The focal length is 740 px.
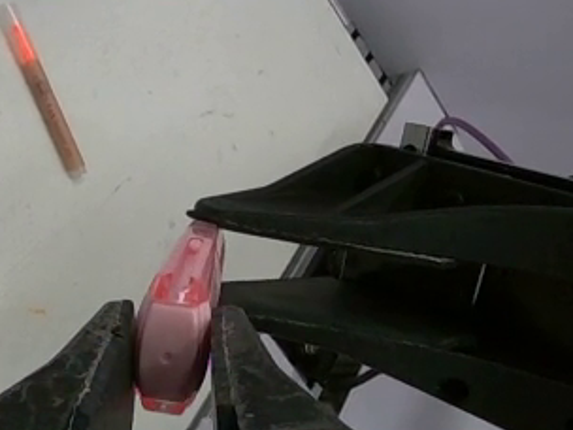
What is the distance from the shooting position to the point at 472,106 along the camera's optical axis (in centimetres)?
84.7

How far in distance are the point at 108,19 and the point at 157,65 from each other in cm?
5.1

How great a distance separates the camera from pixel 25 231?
45.1 cm

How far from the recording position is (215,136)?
1.955ft

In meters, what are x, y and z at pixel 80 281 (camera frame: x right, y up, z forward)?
(-0.136, -0.044, 0.474)

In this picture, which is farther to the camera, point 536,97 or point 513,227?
point 536,97

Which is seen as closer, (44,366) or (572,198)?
(44,366)

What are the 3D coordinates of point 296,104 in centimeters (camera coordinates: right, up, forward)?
(0.8, 10.0, 68.5)

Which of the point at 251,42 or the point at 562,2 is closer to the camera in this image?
the point at 251,42

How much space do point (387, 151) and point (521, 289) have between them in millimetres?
60

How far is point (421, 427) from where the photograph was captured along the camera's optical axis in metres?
0.725

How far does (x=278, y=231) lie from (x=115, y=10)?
395mm

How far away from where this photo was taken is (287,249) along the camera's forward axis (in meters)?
0.637

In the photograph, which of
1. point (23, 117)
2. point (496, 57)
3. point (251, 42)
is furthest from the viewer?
point (496, 57)

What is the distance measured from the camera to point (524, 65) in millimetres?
791

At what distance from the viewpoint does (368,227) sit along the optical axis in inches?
7.97

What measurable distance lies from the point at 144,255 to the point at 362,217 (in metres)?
0.337

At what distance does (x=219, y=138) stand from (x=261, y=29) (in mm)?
128

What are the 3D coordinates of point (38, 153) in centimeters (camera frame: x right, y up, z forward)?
(-16.2, 4.0, 46.9)

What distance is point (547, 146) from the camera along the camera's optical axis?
0.845 m

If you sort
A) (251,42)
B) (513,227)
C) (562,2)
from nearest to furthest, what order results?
(513,227) → (251,42) → (562,2)

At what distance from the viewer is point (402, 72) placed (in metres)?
0.849

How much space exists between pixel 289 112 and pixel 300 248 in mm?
123
